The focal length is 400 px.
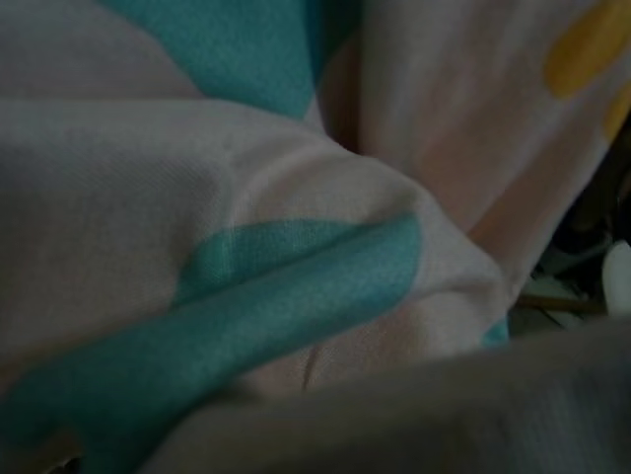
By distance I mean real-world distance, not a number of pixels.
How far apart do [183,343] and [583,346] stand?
65 mm

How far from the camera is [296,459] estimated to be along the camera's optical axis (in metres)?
0.063

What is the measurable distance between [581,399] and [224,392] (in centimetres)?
5.7

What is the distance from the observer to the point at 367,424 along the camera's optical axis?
0.062m

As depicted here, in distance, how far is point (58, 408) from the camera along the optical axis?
7.0cm

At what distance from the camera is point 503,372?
0.062m

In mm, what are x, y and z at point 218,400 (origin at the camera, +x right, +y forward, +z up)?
(-18, 72, -29)

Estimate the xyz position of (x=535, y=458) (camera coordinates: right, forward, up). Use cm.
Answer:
(3.1, 5.8, -3.2)

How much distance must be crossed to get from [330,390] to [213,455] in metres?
0.024

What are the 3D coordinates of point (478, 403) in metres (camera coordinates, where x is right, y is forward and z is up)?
(0.024, 0.059, -0.025)

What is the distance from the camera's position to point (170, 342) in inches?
2.76

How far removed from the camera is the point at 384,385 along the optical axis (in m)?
0.067

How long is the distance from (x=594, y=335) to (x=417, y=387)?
29mm

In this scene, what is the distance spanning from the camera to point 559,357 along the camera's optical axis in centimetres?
6.1

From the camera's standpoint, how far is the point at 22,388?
0.237ft

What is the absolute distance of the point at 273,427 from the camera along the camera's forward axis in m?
0.065

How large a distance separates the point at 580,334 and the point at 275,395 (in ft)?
0.179
